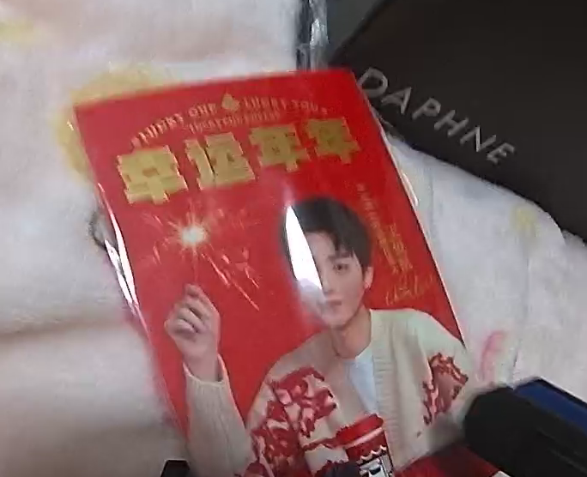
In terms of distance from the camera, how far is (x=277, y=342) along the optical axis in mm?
126

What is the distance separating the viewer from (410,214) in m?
0.159

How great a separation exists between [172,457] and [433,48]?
139 mm

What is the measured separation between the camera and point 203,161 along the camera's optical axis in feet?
0.438

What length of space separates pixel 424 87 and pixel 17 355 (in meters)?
0.146

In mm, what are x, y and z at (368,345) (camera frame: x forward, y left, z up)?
(138, -20, -28)

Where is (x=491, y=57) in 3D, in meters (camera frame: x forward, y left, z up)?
(0.155, -0.063, 0.060)

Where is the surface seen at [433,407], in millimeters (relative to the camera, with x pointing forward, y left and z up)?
(141, -41, -47)

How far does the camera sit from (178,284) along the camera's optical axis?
0.395 ft

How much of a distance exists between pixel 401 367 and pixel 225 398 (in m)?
0.052

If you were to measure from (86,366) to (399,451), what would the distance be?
8.4 centimetres

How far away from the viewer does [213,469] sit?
11.0 centimetres

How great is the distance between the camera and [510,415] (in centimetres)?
11.1

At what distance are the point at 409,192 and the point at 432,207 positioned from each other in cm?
1.0

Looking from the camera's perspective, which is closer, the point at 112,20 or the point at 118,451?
the point at 118,451

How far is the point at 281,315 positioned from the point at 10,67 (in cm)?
9.9

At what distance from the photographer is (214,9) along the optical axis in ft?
0.540

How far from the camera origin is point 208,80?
15.2 centimetres

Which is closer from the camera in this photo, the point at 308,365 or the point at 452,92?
the point at 308,365

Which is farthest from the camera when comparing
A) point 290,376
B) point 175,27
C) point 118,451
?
point 175,27

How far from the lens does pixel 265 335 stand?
4.95 inches

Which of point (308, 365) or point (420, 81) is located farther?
point (420, 81)

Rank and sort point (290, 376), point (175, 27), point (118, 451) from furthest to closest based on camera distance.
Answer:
point (175, 27)
point (290, 376)
point (118, 451)
